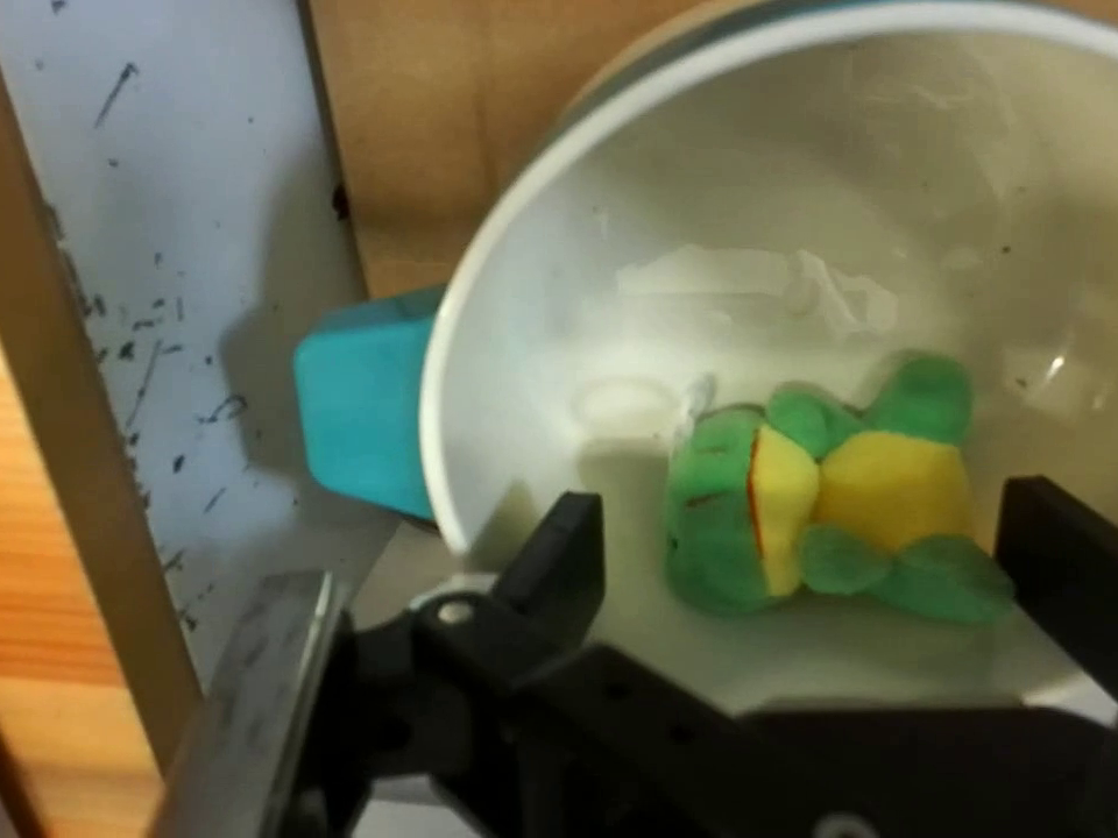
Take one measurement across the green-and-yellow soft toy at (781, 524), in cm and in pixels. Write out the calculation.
Physical span ≈ 5.7 cm
Opposite edges: (669, 549), (968, 485)
Apparent span = √((968 − 669)² + (549 − 485)²) = 306 px
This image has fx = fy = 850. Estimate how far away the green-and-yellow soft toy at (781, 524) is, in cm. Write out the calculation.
Depth = focal length × physical span ÷ apparent span = 850 × 5.7 ÷ 306 = 15.8 cm
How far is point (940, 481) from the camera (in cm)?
15.9
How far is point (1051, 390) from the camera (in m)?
0.160
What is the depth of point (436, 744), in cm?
10.3
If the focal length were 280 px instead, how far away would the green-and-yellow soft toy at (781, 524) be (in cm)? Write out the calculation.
Depth = focal length × physical span ÷ apparent span = 280 × 5.7 ÷ 306 = 5.2 cm
